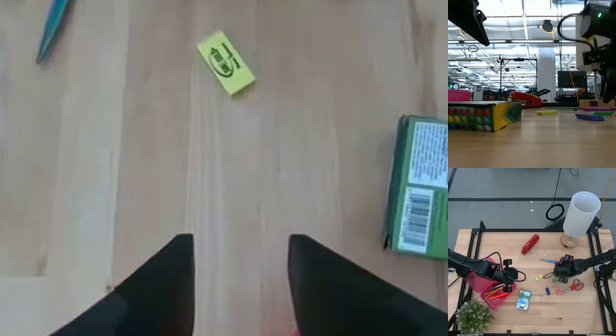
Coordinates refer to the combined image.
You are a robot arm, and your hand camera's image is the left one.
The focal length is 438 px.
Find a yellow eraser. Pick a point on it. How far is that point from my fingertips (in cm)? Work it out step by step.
Where the fingertips would meet: at (244, 256), depth ≈ 11.0 cm
Yellow eraser: at (226, 63), depth ≈ 28.1 cm
Forward = object depth − fingertip depth = 28.1 − 11.0 = 17.1 cm
Right of the fingertips ≈ 0.5 cm
Down from the fingertips ≈ -9.4 cm
Distance = √(forward² + right² + down²) = √(17.1² + 0.5² + (-9.4)²) = 19.5 cm
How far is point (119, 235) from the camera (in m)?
0.28
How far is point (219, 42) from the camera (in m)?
0.29
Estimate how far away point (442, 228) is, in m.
0.21
